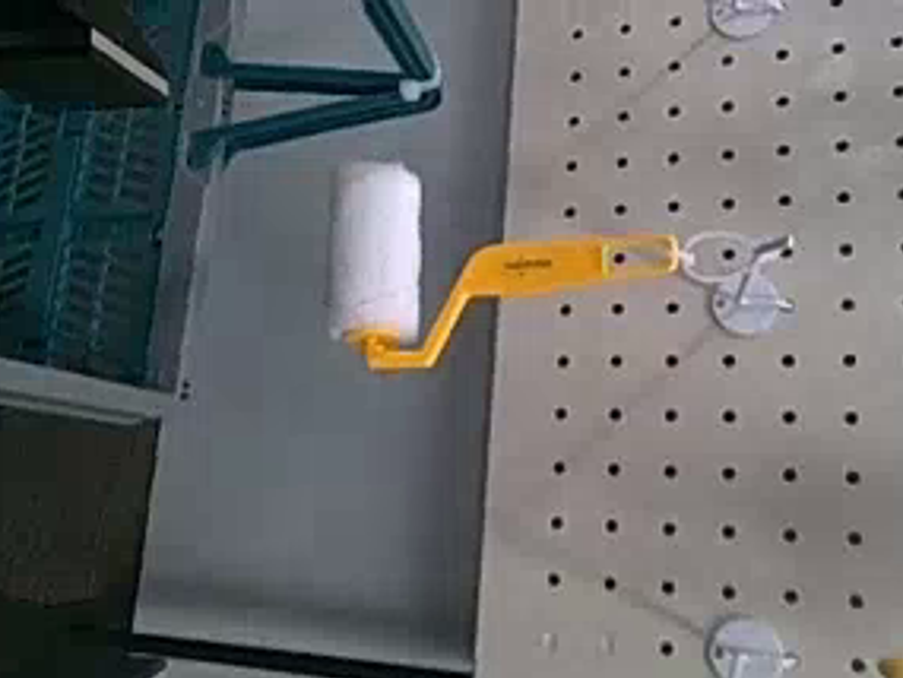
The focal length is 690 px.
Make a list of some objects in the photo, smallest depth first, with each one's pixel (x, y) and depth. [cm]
- yellow paint roller: [375, 264], 29.8 cm
- yellow handled tool: [530, 267], 30.2 cm
- white hook: [746, 302], 35.3 cm

